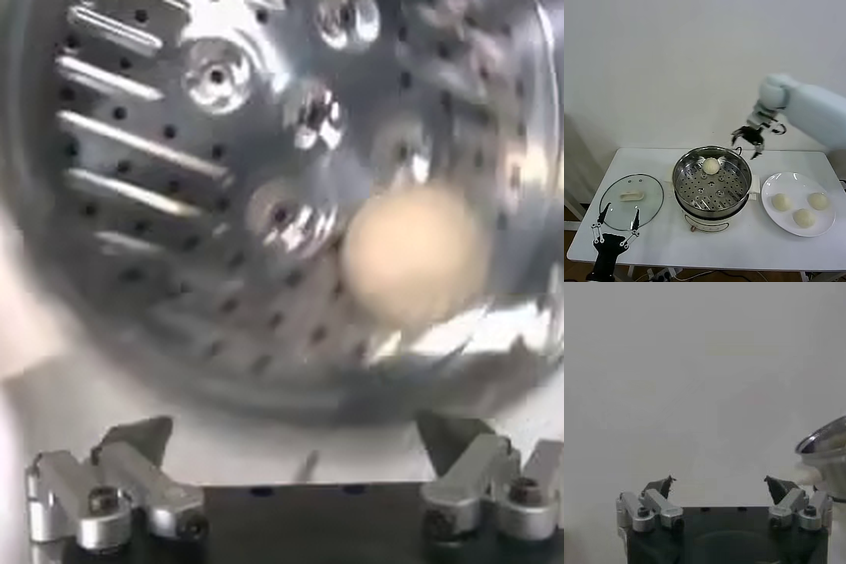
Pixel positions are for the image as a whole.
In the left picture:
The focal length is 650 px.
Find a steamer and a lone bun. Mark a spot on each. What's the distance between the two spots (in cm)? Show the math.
Steamer: at (324, 152), depth: about 33.3 cm
Lone bun: at (419, 246), depth: about 31.0 cm
Gap in the image plane: about 6.6 cm
Depth gap = 33.3 - 31.0 = 2.3 cm
Total distance = sqrt(gap in the image plane^2 + depth gap^2) = sqrt(6.6^2 + 2.3^2) = 7.0 cm
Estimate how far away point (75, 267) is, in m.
0.30
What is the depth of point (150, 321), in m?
0.32
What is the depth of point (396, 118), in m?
0.34
